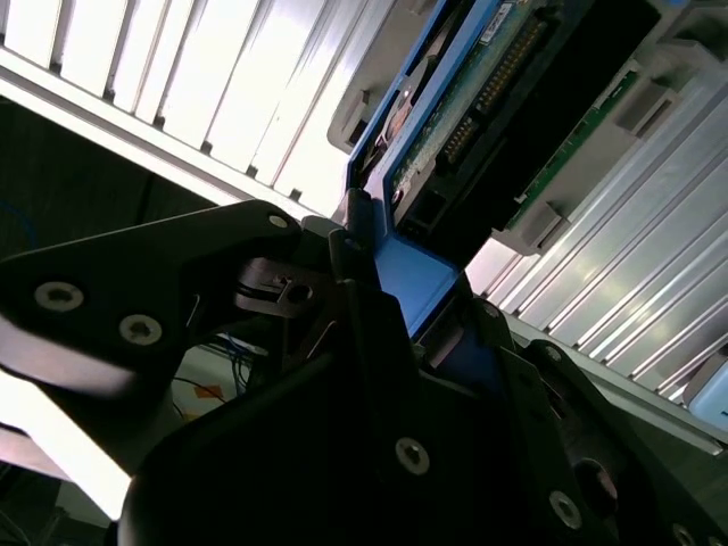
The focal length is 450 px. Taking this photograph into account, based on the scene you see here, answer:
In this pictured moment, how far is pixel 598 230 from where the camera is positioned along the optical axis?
1.268 ft

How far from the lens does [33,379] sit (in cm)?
6.6

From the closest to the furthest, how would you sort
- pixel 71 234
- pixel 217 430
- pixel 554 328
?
pixel 217 430 < pixel 554 328 < pixel 71 234

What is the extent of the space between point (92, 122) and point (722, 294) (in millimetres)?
570

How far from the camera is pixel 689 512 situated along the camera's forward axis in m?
0.085

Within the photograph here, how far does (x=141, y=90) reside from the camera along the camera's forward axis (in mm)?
338

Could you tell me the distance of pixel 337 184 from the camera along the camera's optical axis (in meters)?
0.373

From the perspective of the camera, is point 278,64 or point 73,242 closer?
point 73,242

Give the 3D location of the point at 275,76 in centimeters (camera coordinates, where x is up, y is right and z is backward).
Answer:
(14.3, -6.4, -33.1)

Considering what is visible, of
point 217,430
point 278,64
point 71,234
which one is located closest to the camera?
point 217,430

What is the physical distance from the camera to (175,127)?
1.153ft

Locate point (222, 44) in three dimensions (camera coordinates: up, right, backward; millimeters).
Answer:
(162, -101, -321)

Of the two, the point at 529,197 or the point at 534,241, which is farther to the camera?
the point at 534,241

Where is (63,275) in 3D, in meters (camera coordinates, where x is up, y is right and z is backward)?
(-0.001, -0.048, -0.072)

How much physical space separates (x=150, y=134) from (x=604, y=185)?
1.209ft

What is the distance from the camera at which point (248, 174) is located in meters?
0.371

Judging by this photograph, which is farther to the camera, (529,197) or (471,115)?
(529,197)

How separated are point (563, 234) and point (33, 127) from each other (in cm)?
134.4

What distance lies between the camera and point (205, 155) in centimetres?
36.2

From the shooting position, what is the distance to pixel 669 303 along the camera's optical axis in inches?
16.64

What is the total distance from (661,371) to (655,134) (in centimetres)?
25.7

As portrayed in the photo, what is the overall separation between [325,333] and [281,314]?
19 mm

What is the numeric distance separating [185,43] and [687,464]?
230.2 centimetres
